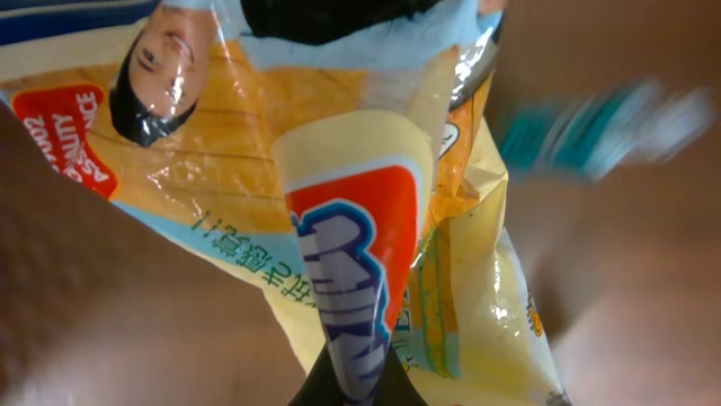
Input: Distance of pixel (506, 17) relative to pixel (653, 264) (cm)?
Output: 36.0
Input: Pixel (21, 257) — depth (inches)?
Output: 13.0
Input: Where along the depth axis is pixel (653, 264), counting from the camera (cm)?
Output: 46.2
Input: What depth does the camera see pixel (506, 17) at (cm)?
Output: 39.2
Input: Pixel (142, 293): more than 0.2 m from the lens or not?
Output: yes
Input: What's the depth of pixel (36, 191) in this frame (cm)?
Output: 32.7
